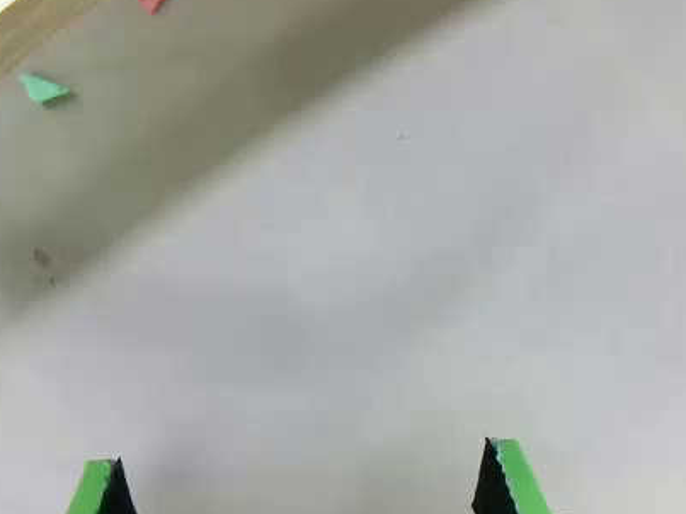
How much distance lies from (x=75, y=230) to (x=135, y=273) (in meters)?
0.034

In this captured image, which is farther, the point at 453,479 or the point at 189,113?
the point at 189,113

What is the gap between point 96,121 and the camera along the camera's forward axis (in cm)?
25.2

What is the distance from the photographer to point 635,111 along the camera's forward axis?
0.798 ft

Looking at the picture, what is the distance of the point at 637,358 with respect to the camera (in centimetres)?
22.8

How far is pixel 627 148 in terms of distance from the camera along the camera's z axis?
0.791 ft

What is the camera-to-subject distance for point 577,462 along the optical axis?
0.223m

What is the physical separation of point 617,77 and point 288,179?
0.150 metres

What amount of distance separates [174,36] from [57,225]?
3.85 inches

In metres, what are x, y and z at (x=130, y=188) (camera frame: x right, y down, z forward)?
(-0.088, -0.030, 0.247)

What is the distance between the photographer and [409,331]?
0.234m

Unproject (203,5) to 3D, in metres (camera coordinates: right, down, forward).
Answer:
(-0.061, -0.114, 0.258)

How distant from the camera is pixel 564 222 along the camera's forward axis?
0.238 m

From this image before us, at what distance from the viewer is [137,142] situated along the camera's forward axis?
250mm

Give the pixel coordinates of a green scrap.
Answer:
[43, 87]

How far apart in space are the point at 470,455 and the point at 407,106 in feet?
0.461

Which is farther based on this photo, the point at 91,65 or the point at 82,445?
the point at 91,65
